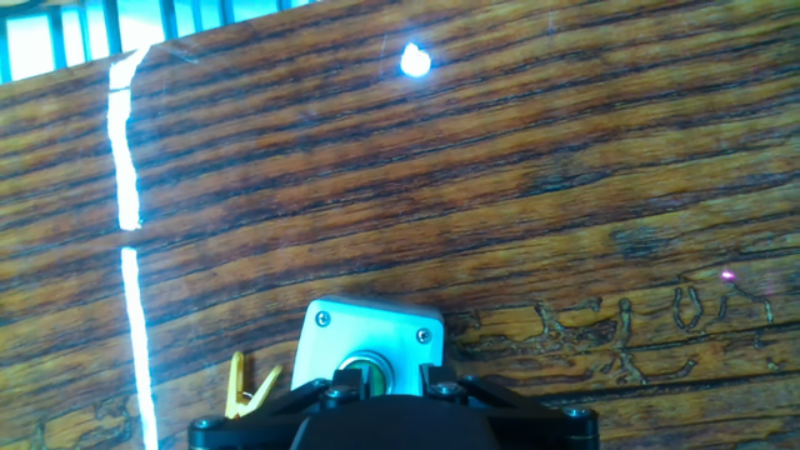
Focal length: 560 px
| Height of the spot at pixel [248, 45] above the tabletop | 0 inches |
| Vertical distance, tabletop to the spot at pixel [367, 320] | 3 inches |
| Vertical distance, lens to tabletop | 14 inches |
